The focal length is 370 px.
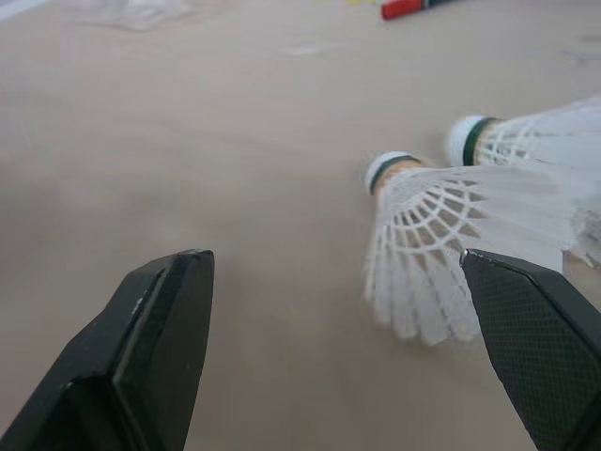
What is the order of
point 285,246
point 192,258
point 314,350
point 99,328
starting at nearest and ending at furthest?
point 99,328
point 192,258
point 314,350
point 285,246

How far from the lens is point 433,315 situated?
0.135 m

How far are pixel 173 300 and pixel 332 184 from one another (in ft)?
0.469

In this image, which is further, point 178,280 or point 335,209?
point 335,209

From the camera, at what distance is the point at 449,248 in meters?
0.145

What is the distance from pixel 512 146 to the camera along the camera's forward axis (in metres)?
0.161

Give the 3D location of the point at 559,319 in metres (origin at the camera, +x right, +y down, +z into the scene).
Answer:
(0.045, 0.016, 0.064)

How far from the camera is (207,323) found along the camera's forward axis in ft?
0.298

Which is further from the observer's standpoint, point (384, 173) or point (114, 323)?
point (384, 173)

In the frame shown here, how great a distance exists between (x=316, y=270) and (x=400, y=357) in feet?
0.172

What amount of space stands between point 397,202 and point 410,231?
0.047 feet

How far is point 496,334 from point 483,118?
131 millimetres

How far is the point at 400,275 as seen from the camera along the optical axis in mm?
151

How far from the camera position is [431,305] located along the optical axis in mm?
138

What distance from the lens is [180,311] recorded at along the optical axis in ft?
0.233

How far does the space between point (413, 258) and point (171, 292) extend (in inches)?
4.18

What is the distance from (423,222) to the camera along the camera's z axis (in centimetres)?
15.5

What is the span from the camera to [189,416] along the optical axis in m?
0.074

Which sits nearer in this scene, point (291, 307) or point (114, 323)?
point (114, 323)

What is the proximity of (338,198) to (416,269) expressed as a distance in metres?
0.060

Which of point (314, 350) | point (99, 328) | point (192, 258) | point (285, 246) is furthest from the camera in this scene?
point (285, 246)

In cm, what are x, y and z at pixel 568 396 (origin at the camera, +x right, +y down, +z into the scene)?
(4.6, 2.9, 6.2)

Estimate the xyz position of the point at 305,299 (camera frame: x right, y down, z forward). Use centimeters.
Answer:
(0.2, 2.9, 14.8)
